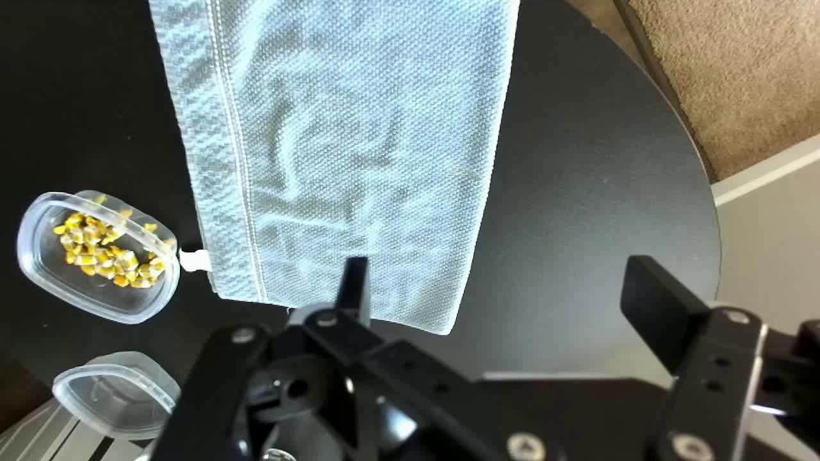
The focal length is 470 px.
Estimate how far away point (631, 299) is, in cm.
15.7
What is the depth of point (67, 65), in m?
0.474
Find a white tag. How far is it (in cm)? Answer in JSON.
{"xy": [195, 261], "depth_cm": 61.2}
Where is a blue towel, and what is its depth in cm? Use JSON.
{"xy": [337, 95], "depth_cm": 46.7}
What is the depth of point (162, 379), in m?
0.751
